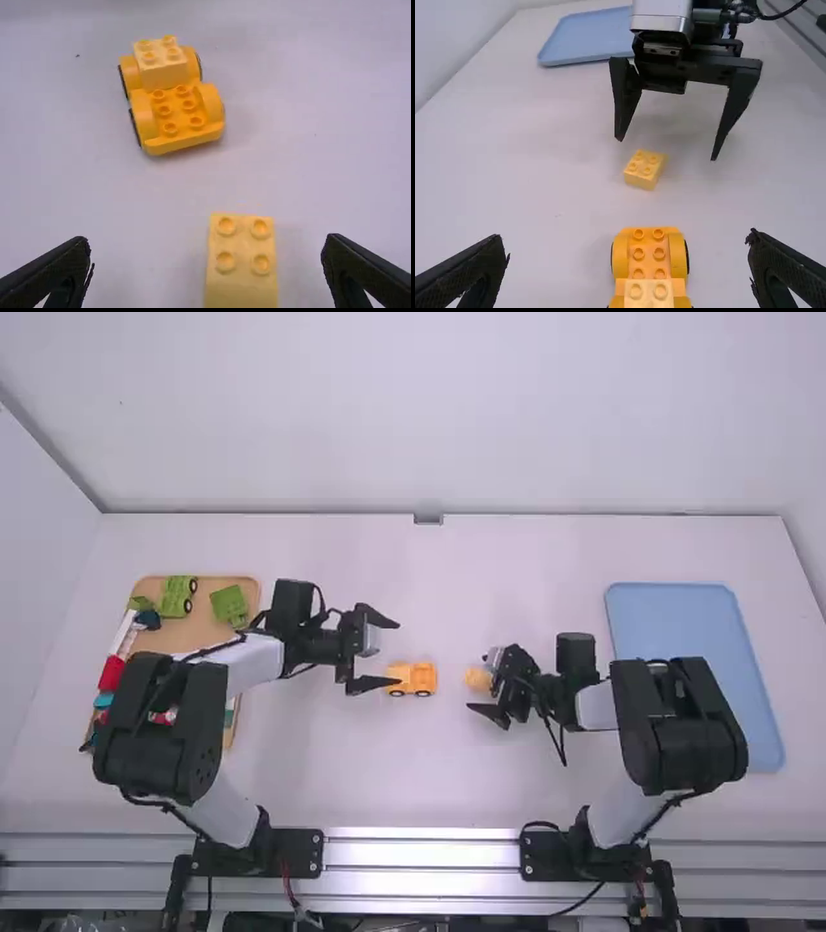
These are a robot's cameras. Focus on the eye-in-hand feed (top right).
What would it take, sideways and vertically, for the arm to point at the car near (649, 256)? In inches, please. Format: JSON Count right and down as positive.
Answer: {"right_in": 0.7, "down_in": 3.2}
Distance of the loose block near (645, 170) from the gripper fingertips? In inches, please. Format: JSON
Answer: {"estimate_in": 6.5}
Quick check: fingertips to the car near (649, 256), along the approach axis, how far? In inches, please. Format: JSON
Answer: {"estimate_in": 2.7}
